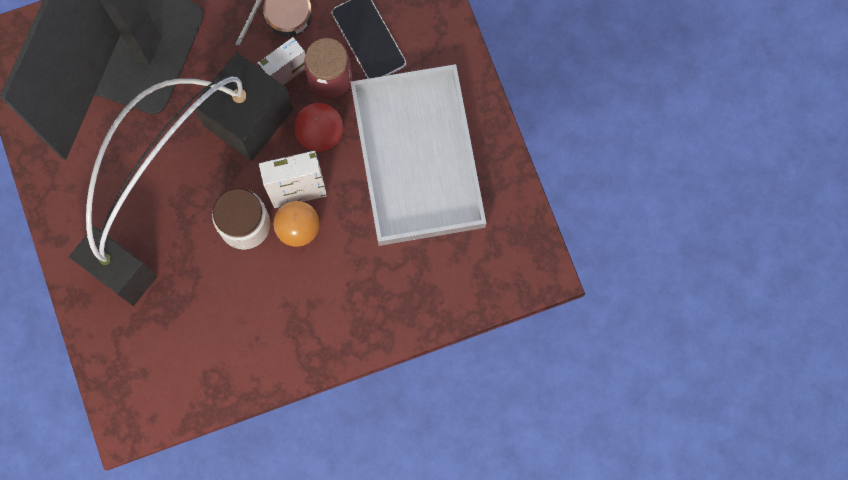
- Please tell me the depth of the tray at (418, 155) as seen from the camera.
- Around 226 cm.
- Need depth of the box at (284, 62) from the camera.
- It's about 221 cm away.
- Checking: how far is the jar at (241, 218) from my camera right now?
- 214 cm or so.
